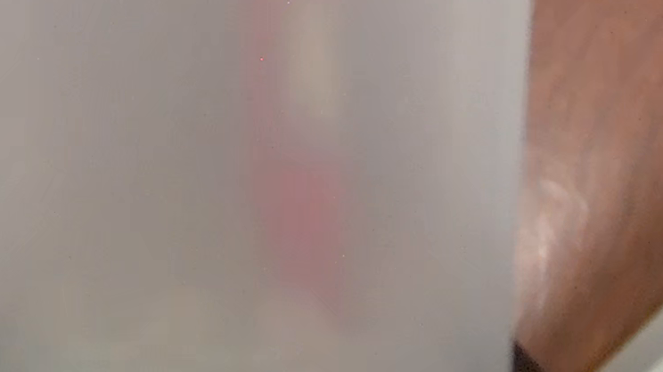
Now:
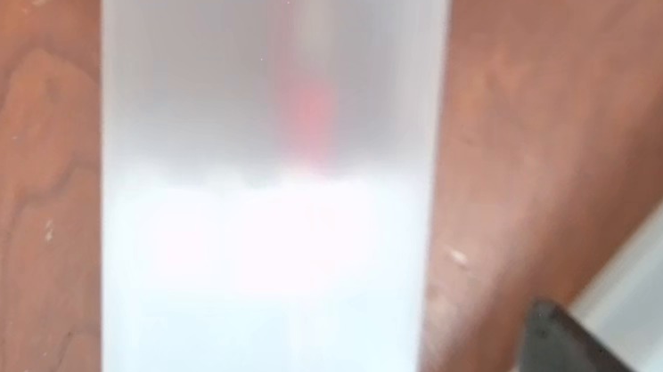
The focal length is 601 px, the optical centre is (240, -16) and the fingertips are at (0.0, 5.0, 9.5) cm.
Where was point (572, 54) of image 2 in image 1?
[622, 47]
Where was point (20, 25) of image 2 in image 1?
out of view
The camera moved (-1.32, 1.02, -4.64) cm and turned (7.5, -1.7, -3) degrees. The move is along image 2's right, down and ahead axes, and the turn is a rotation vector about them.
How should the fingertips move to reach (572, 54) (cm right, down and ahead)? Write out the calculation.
In image 1: (622, 47)
Lens distortion: small
Corrected for the turn = (622, 47) rotated by (-7.5, 1.7, 3) degrees = (652, 152)
Disparity in y = 152 - 54 = 98 px
Pixels from centre = 152 - (-16) = 168 px
Depth = (focal length * move down - pixels from centre * move ahead) / disparity = (601 * 1.02 - 168 * (-4.64)) / 98 = (613.02 - (-779.52)) / 98 = 1392.54 / 98 = 14.2 cm
Right of the camera ~ 7.9 cm
Down from the camera ~ 1.5 cm
From the fingertips = (right, down, depth) - fingertips = (7.9, 1.5, 14.2) - (0.0, 5.0, 9.5) = (7.9, -3.5, 4.7) cm
Would closing now pinch that exact spot? no
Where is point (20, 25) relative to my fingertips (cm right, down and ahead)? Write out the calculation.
In image 1: out of view, so can't triangulate
Depth by eye ~ 15.6 cm
Right of the camera = (x - centre x) * depth / focal length = (20 - 240) * 15.6 / 601 = -5.7 cm
Down from the camera = (y - centre y) * depth / focal length = (25 - (-16)) * 15.6 / 601 = 1.1 cm
From the fingertips = (right, down, depth) - fingertips = (-5.7, 1.1, 15.6) - (0.0, 5.0, 9.5) = (-5.7, -3.9, 6.1) cm
Would closing now pinch that exact spot? no
